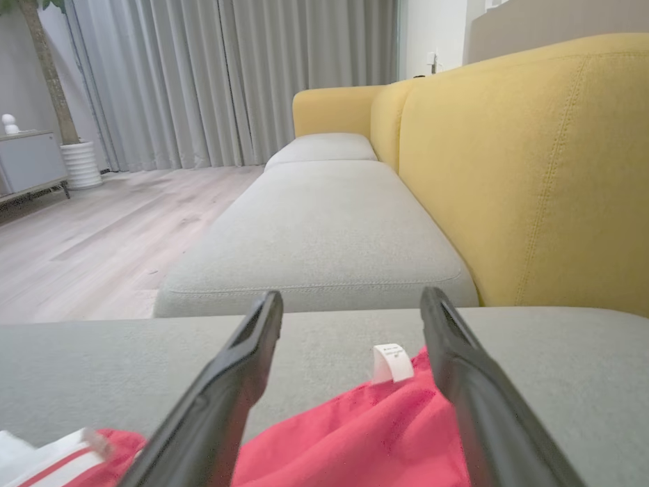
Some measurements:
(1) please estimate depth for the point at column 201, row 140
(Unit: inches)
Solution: 144.7 inches
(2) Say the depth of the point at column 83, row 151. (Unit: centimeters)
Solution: 299.6 centimeters
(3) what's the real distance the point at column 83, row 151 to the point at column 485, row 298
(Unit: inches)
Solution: 134.8 inches
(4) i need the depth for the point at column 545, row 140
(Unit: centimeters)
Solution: 44.4 centimeters
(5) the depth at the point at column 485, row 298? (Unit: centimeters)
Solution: 57.6 centimeters
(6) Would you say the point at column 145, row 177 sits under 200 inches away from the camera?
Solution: Yes
